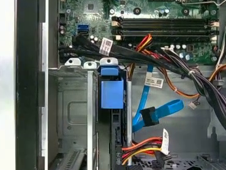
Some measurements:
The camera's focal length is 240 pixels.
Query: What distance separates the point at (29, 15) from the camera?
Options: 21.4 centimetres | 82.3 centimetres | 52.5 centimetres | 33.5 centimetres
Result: 21.4 centimetres
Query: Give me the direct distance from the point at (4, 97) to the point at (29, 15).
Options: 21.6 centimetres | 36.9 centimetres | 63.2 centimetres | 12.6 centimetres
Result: 21.6 centimetres
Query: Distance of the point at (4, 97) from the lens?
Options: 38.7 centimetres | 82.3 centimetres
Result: 38.7 centimetres
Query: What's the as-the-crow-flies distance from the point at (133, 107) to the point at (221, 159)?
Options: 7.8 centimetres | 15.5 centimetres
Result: 15.5 centimetres
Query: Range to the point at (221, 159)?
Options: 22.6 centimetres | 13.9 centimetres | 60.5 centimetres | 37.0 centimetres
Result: 37.0 centimetres
